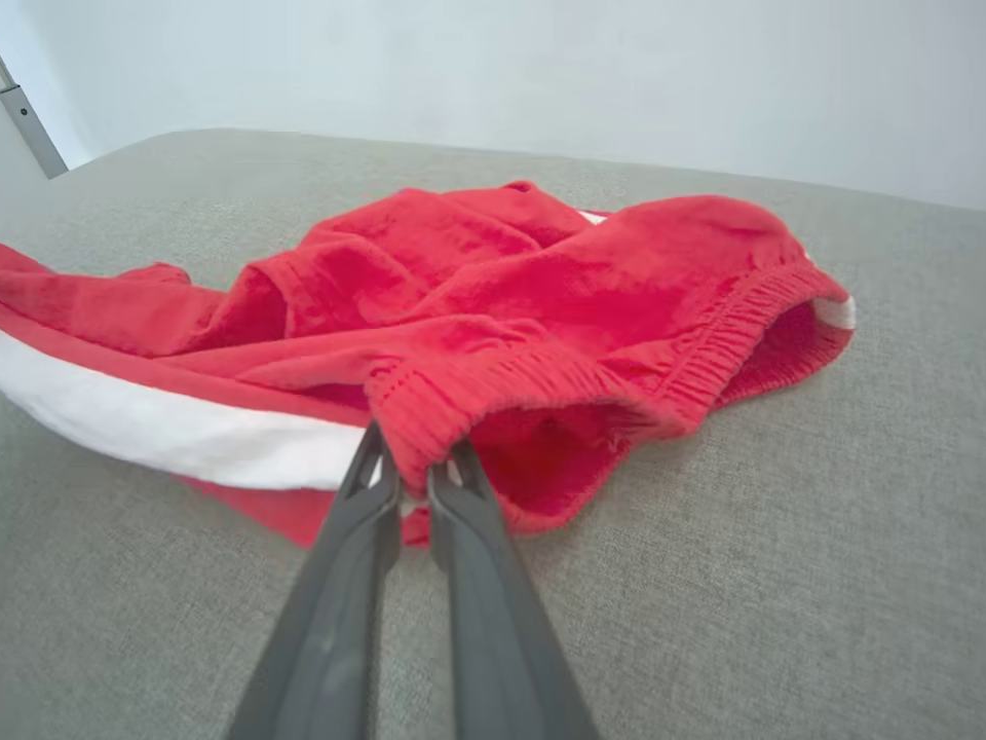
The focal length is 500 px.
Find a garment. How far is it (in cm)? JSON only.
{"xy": [539, 286], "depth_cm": 18.9}
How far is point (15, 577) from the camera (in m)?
0.192
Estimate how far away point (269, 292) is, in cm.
20.3
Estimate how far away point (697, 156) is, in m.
0.515
